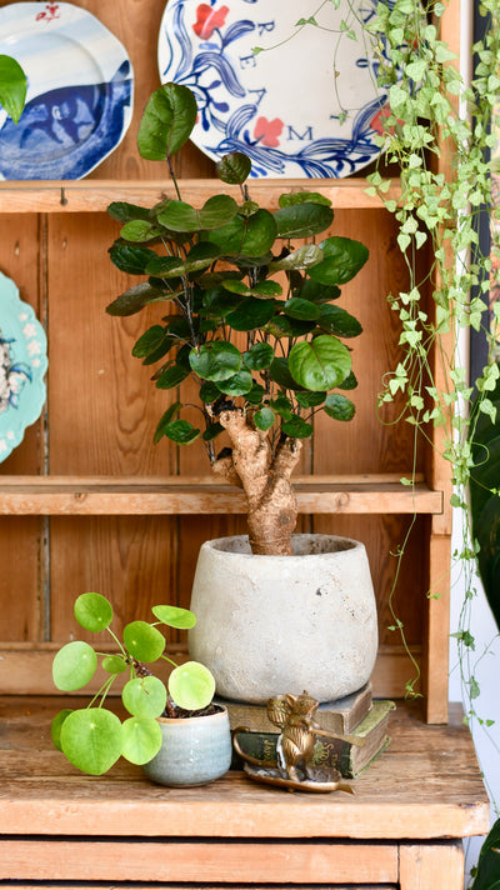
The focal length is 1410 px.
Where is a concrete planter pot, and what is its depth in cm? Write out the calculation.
Location: (284, 618)
Edge pixels: (191, 608), (376, 623)
Apparent size = sqrt((376 - 191)^2 + (623 - 608)^2) = 186 px
Real size: about 20.3 cm
Distance = focal length * real size / apparent size = 1410 * 20.3 / 186 = 153.9 cm
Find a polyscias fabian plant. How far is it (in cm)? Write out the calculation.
Location: (239, 316)
Edge pixels: (175, 84), (288, 553)
Apparent size = sqrt((288 - 175)^2 + (553 - 84)^2) = 482 px
Real size: about 53.2 cm
Distance = focal length * real size / apparent size = 1410 * 53.2 / 482 = 155.6 cm
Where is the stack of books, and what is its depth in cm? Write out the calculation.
Location: (328, 719)
Edge pixels: (231, 729), (388, 731)
Apparent size = sqrt((388 - 231)^2 + (731 - 729)^2) = 157 px
Real size: about 17.2 cm
Distance = focal length * real size / apparent size = 1410 * 17.2 / 157 = 154.5 cm
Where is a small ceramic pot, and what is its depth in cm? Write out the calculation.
Location: (191, 750)
Edge pixels: (148, 778), (228, 725)
Apparent size = sqrt((228 - 148)^2 + (778 - 725)^2) = 96 px
Real size: about 10.1 cm
Distance = focal length * real size / apparent size = 1410 * 10.1 / 96 = 148.3 cm
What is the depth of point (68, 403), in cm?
188.3
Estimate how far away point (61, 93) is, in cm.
180.7
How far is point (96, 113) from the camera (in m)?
1.80
